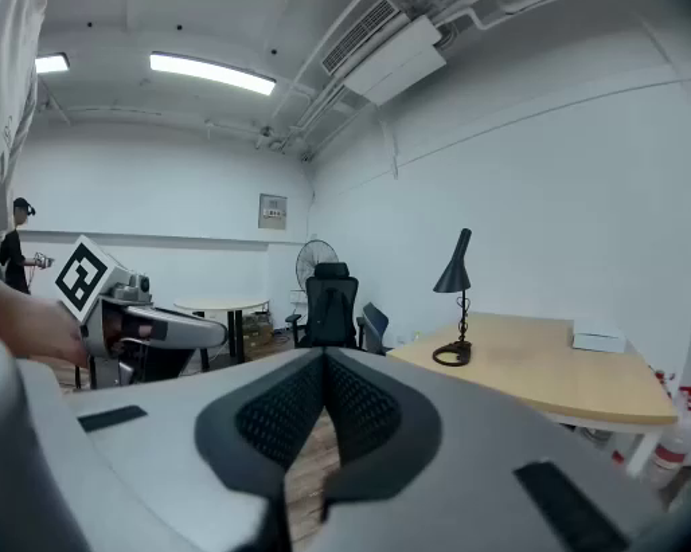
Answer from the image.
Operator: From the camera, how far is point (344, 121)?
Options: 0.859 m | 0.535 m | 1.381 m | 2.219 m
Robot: 2.219 m
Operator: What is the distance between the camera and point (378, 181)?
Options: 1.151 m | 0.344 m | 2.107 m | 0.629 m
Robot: 2.107 m
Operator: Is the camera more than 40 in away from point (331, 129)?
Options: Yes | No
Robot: Yes
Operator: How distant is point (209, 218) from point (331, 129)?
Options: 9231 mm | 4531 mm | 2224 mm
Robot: 2224 mm
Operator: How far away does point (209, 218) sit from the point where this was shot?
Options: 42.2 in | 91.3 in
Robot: 91.3 in
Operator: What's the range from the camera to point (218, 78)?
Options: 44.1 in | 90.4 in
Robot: 44.1 in
